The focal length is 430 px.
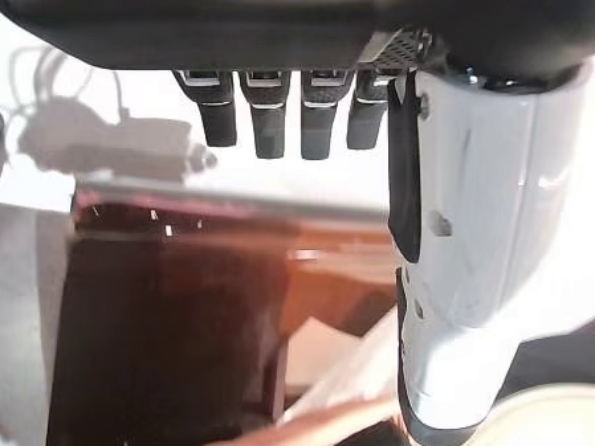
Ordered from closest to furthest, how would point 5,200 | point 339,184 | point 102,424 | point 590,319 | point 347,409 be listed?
point 347,409 → point 102,424 → point 5,200 → point 339,184 → point 590,319

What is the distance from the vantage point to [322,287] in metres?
0.315

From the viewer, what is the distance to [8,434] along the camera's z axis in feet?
1.697

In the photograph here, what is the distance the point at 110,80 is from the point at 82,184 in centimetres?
14.2

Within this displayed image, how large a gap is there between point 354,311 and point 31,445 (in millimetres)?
440

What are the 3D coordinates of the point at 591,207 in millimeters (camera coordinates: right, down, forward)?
(792, -45, 1154)

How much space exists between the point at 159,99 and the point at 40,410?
1.352 feet

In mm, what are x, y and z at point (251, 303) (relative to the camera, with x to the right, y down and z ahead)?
(-32, 55, 299)

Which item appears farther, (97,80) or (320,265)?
(97,80)

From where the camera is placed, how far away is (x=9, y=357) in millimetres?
513

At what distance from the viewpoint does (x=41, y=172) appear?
516mm

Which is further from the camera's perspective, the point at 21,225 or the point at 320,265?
the point at 21,225

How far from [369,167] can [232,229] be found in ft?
1.749

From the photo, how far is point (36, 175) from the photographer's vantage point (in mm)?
514

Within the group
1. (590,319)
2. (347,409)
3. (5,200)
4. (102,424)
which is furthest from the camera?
(590,319)

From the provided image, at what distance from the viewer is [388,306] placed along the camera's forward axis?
1.228 feet

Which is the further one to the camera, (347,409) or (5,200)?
(5,200)

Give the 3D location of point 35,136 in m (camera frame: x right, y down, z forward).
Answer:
(-0.319, -0.105, 0.511)

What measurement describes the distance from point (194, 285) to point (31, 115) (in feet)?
1.294

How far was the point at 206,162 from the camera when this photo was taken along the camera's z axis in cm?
61.1

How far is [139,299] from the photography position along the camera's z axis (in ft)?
0.838

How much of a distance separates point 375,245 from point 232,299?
0.348ft

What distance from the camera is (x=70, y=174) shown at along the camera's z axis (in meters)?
0.531
